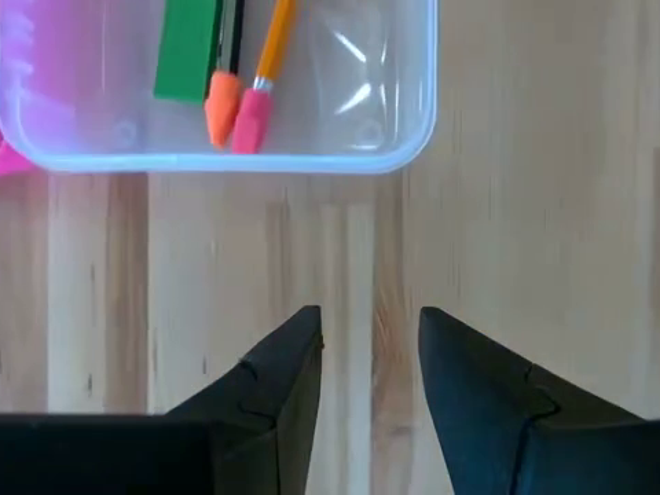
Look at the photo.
the small green eraser at x=191, y=55 forward offset from fingertips along the tool axis: 0.08 m.
the orange pencil at x=256, y=109 forward offset from fingertips along the tool axis: 0.07 m.
the orange pencil at x=256, y=109 lateral position vs fingertips: Left by 0.04 m.
Wrist-cam up/down from the tool axis toward the small green eraser at x=191, y=55: Up.
